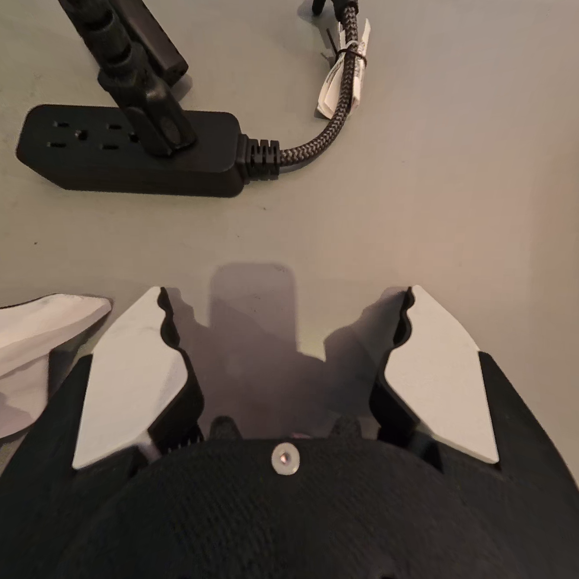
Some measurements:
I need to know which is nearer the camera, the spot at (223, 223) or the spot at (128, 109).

spot at (128, 109)

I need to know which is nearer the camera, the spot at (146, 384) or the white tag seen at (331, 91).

spot at (146, 384)

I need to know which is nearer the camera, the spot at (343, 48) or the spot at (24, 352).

spot at (24, 352)

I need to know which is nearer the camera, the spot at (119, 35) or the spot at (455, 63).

spot at (119, 35)

